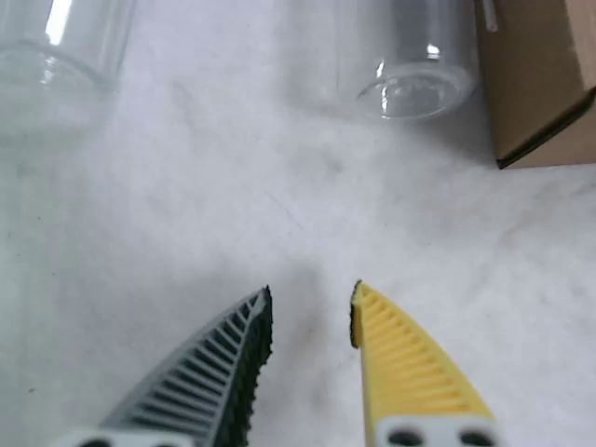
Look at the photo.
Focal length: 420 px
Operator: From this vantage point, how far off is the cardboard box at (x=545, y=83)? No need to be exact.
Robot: 15 cm
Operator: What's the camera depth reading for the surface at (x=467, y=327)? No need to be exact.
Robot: 19 cm
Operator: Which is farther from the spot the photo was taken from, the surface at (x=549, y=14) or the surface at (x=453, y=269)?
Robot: the surface at (x=453, y=269)
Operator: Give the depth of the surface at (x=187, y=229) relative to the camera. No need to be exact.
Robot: 21 cm
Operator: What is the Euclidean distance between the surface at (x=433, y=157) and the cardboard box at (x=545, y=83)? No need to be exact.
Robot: 6 cm
